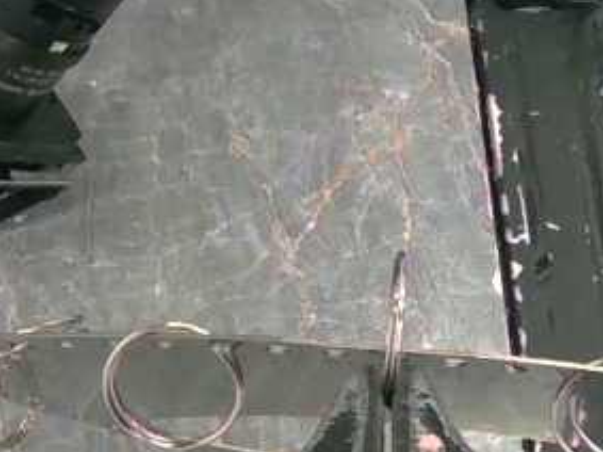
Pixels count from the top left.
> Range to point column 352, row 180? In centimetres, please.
Close to 44.9 centimetres.
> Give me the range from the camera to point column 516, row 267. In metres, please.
The depth is 0.422 metres.
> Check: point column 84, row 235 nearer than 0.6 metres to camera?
yes
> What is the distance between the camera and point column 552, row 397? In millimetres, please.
Its depth is about 175 millimetres.
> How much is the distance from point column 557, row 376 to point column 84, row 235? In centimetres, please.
Close to 31.4 centimetres.
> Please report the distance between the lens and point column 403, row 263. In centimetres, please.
Roughly 42.8 centimetres.
